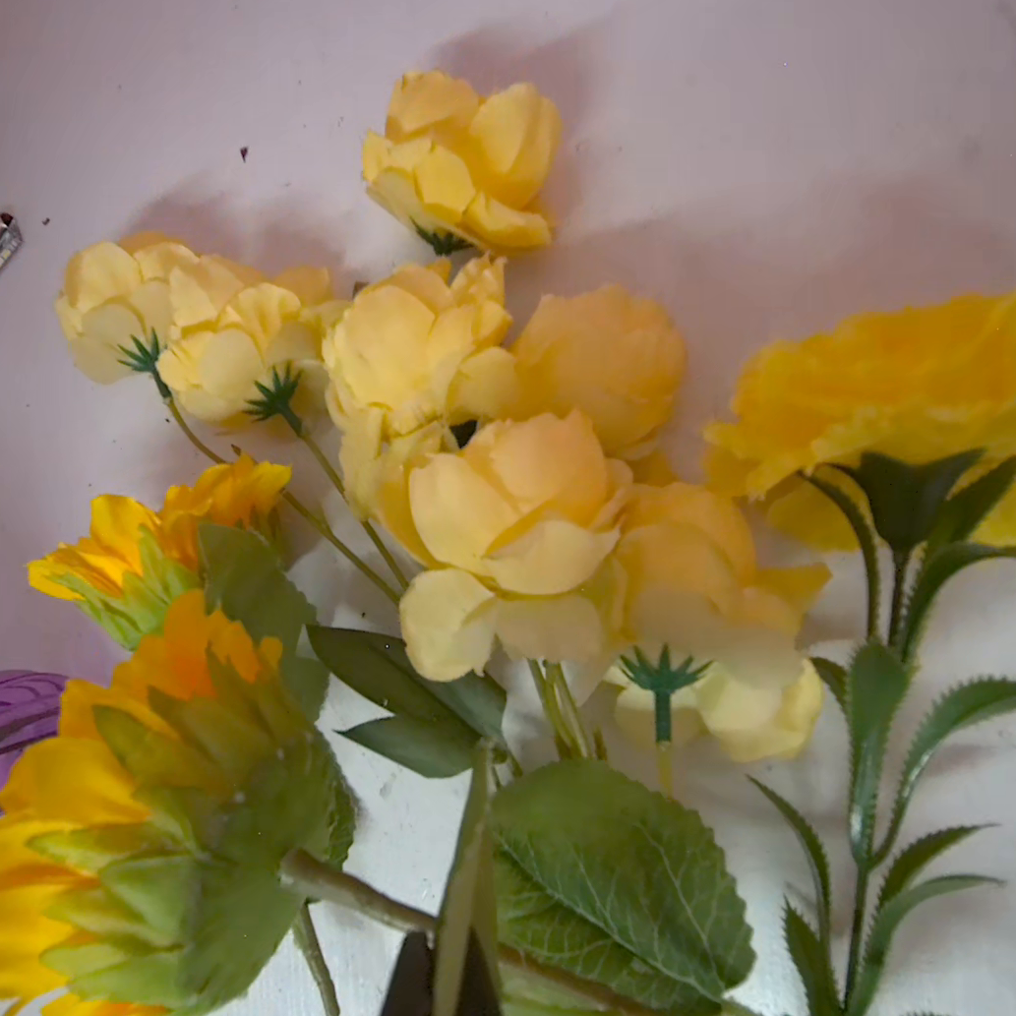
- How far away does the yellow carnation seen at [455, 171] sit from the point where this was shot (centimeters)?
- about 16.5 centimeters
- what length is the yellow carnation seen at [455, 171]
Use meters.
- about 0.052 meters
